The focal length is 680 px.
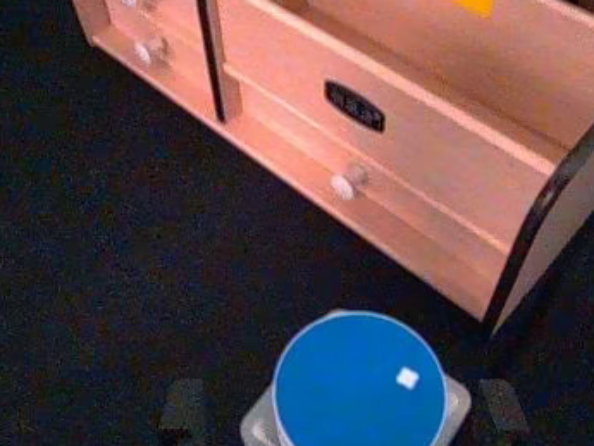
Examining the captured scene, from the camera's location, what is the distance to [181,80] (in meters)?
0.36

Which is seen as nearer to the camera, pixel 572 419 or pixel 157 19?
pixel 572 419

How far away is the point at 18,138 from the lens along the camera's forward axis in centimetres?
35.1

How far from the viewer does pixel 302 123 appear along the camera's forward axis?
30.4 centimetres

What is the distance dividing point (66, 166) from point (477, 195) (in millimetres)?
205

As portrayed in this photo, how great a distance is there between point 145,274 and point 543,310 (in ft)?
0.56

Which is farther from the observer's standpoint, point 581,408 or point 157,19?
point 157,19

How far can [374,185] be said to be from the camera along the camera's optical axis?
298mm

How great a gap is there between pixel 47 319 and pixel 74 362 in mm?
25

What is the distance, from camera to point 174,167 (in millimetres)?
337

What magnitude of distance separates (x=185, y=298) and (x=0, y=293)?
0.266 ft

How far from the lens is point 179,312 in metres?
0.29

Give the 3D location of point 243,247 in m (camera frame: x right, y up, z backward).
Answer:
(-0.024, -0.011, -0.308)

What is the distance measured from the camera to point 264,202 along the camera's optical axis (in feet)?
1.06

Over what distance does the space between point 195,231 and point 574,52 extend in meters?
0.18

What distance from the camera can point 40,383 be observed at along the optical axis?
27.4 centimetres

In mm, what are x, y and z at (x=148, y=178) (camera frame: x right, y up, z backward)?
(-73, 22, -333)

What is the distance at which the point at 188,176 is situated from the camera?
0.33 metres

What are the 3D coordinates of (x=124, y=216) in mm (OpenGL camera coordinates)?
(-81, 4, -321)

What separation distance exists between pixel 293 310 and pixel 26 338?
112 millimetres

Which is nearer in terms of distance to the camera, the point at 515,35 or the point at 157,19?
the point at 515,35
